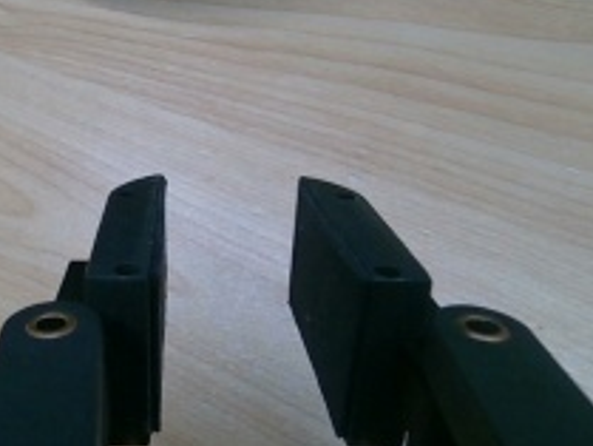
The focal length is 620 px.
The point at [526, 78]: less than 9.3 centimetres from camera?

nope

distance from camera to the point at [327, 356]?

roughly 9.0 centimetres

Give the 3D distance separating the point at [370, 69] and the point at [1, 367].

roughly 15.3 centimetres

